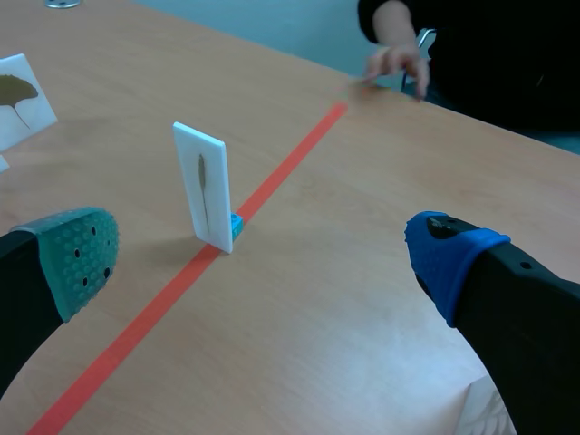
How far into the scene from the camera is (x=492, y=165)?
514mm

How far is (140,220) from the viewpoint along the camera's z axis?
407 mm

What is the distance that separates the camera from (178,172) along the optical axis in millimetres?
460

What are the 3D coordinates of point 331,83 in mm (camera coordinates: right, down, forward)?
(62, -232, 620)

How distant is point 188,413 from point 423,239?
26.9cm

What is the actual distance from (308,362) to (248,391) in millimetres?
58

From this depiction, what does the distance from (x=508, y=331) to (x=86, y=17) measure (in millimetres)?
918

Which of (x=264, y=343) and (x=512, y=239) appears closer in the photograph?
(x=264, y=343)

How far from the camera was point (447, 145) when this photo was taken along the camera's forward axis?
53.6cm

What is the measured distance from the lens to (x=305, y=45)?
1086mm

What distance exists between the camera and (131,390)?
11.63 inches

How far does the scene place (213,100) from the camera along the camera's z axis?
566 mm

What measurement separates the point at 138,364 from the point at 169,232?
0.475 feet

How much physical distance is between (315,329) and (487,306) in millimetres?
273

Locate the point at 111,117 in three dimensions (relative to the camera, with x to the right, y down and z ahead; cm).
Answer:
(-27.4, -14.7, 52.4)

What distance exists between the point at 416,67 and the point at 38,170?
572 mm

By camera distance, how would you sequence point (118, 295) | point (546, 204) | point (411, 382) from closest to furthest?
point (411, 382), point (118, 295), point (546, 204)

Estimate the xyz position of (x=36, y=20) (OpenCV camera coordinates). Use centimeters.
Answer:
(-52.2, -39.5, 70.6)

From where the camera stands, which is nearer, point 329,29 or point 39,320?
point 39,320

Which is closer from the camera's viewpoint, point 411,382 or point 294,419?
point 294,419

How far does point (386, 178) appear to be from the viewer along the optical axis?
1.577 ft

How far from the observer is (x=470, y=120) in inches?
22.85

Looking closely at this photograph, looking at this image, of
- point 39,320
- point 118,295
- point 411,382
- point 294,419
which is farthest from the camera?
point 118,295
